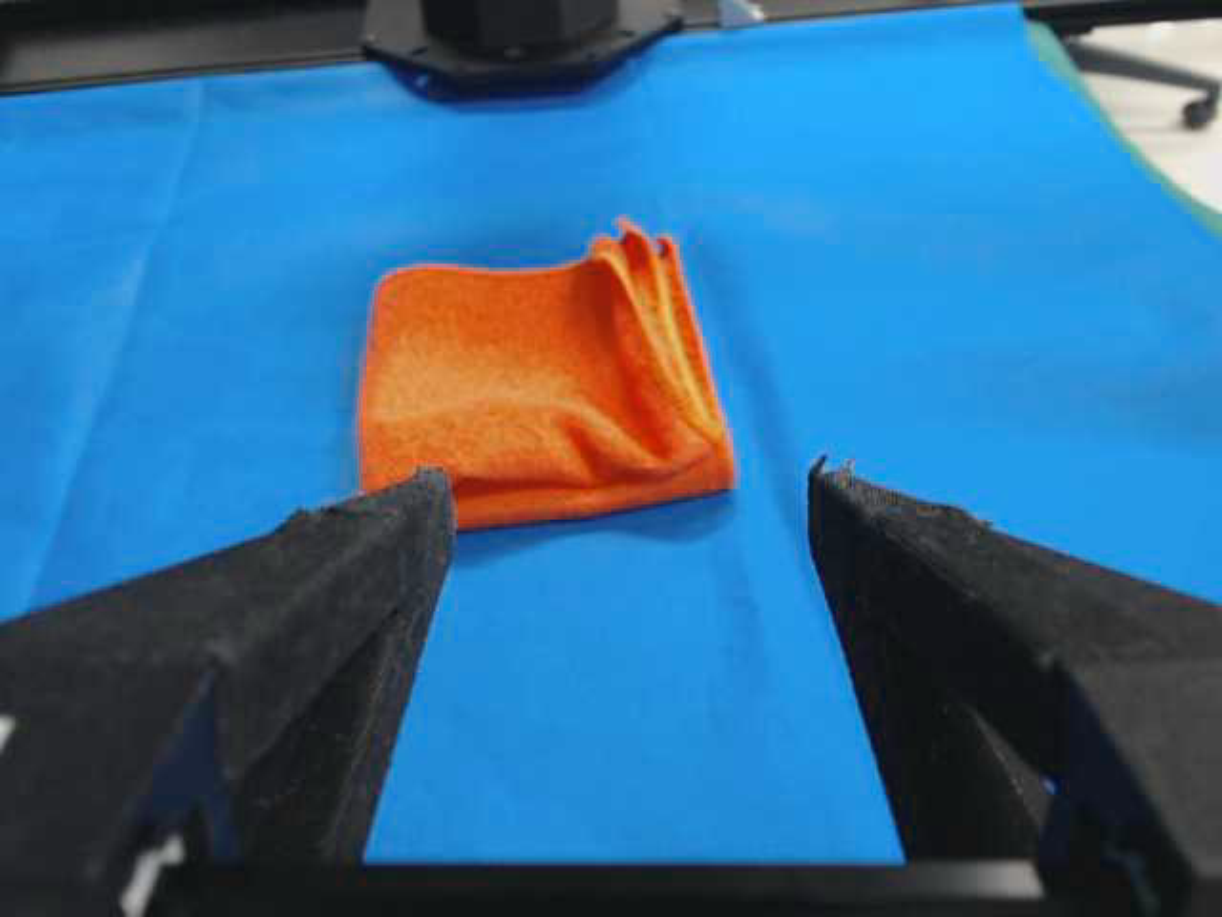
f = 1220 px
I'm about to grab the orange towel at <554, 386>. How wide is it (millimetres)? Something like 140 mm.
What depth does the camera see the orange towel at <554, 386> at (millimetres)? Looks like 486 mm.
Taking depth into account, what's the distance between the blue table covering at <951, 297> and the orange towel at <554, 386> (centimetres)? Best guess: 19 cm.
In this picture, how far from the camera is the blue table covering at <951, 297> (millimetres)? I'd say 548 mm.
